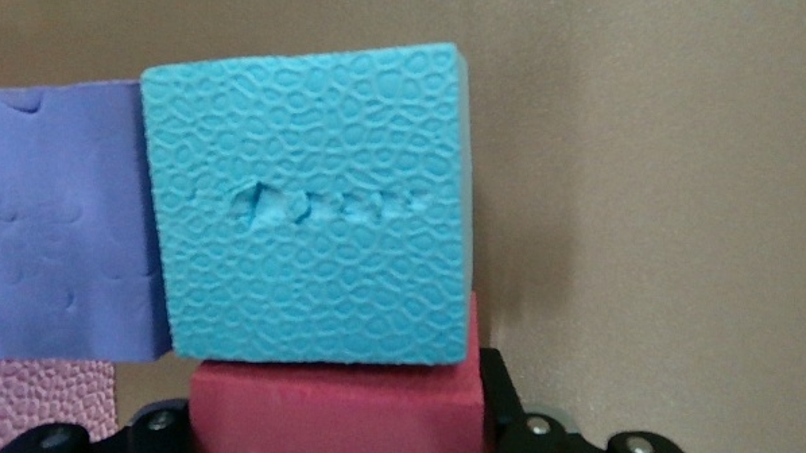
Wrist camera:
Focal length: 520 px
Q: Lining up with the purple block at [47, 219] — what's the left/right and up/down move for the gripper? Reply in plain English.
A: Move the gripper 62 mm left and 61 mm up.
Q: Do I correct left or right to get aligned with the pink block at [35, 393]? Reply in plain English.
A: Confirmed: left.
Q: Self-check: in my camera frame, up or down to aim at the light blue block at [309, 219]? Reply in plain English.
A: Up in the wrist-cam view.
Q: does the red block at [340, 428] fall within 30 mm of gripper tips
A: No
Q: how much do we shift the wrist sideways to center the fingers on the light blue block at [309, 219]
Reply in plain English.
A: 6 mm left or so.
